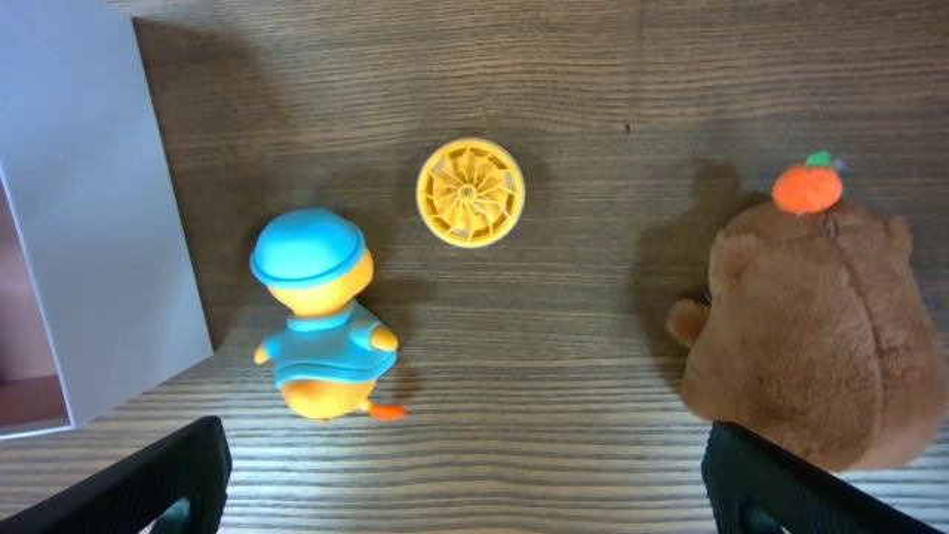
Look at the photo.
Can you work out the 3D position of the brown plush toy relative to the camera? Please use x right, y down, z forward and give the numbers in inches.
Answer:
(5.0, 1.4, 6.8)
What translation, in inches, carries the fingertip point onto the blue hat? Express it along the camera axes: x right, y down, z forward.
Answer:
(-2.8, -1.8, 4.8)
How would the fingertips need to move, in inches along the camera axes x right, y down, z forward, to reach the yellow disc? Give x, y, z.
Answer:
(0.0, -2.7, 5.2)
